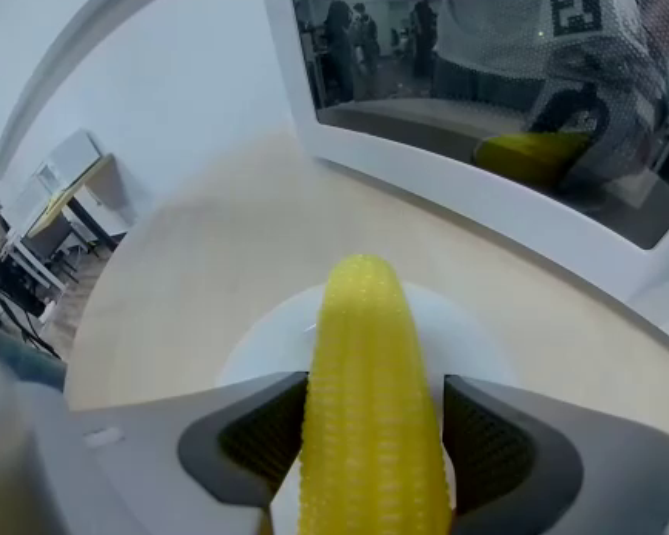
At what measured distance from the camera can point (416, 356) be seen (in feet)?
0.324

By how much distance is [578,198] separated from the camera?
79 mm

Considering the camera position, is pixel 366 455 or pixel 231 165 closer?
pixel 366 455

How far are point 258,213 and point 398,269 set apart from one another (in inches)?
5.92

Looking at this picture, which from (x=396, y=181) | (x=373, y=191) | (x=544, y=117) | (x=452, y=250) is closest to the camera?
(x=544, y=117)

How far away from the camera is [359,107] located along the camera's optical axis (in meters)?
0.162

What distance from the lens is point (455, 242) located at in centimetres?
15.3

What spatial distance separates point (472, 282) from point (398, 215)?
0.082 meters

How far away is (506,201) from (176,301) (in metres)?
0.257

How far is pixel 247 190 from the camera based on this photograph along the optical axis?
0.262 meters

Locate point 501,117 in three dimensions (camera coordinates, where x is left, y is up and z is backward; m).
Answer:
(-0.086, 0.081, -0.091)

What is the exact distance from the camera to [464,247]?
0.487 ft

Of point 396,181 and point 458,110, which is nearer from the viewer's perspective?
point 458,110

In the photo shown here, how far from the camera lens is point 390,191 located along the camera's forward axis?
7.99 inches

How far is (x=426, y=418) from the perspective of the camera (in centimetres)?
8.3

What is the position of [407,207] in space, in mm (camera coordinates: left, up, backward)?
(-61, 51, -186)

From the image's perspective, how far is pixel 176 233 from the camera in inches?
9.62

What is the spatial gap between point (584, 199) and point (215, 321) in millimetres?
242

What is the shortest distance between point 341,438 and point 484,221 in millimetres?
155

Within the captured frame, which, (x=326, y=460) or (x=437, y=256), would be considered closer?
(x=326, y=460)

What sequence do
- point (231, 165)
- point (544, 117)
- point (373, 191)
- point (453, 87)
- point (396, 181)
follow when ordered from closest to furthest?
point (544, 117)
point (453, 87)
point (396, 181)
point (373, 191)
point (231, 165)

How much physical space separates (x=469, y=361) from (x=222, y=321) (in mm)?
157

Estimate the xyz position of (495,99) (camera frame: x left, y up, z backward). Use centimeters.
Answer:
(-8.0, 9.0, -8.7)
